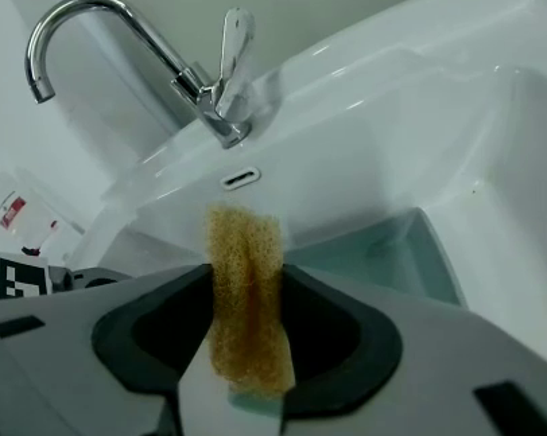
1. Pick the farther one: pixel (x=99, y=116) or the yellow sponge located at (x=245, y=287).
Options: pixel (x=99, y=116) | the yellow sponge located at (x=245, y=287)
pixel (x=99, y=116)
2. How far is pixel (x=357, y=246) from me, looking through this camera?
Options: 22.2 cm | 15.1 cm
22.2 cm
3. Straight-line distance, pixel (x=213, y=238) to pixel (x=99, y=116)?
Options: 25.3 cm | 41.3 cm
41.3 cm
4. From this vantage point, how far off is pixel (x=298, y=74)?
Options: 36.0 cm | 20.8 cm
20.8 cm
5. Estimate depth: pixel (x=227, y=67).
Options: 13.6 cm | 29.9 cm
13.6 cm
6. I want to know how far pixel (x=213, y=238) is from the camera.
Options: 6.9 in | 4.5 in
4.5 in
